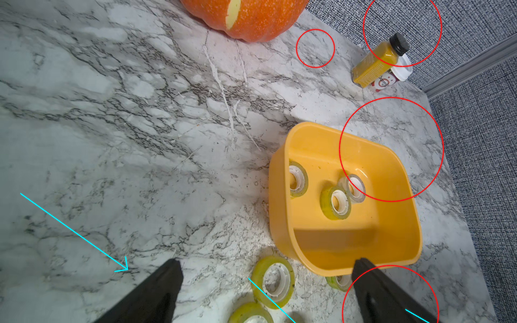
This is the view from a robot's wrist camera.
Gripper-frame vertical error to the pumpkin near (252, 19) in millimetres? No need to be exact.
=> 138 mm up
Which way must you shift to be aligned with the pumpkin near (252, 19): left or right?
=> left
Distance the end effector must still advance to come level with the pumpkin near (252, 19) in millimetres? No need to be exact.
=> 218 mm
